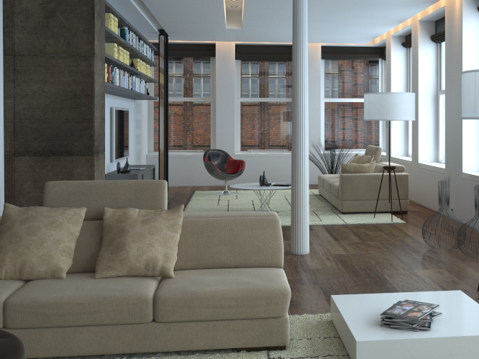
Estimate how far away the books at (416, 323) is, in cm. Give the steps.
Edge pixels: (380, 319), (441, 315)
Real span ≈ 35.1 cm
Span in the image = √((441 - 380)² + (319 - 315)²) = 61 px
Focal length ≈ 640 px
Distance = focal length × real span / span in the image = 640 × 35.1 / 61 = 368.3 cm
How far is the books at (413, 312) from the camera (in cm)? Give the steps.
Edge pixels: (392, 307), (430, 313)
Real span ≈ 22.2 cm
Span in the image = √((430 - 392)² + (313 - 307)²) = 38 px
Distance = focal length × real span / span in the image = 640 × 22.2 / 38 = 373.9 cm
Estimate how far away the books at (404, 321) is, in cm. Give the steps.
Edge pixels: (381, 318), (421, 322)
Real span ≈ 23.6 cm
Span in the image = √((421 - 381)² + (322 - 318)²) = 40 px
Distance = focal length × real span / span in the image = 640 × 23.6 / 40 = 377.6 cm
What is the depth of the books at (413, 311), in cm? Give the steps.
Edge pixels: (381, 314), (438, 306)
Real span ≈ 33.3 cm
Span in the image = √((438 - 381)² + (314 - 306)²) = 58 px
Distance = focal length × real span / span in the image = 640 × 33.3 / 58 = 367.4 cm
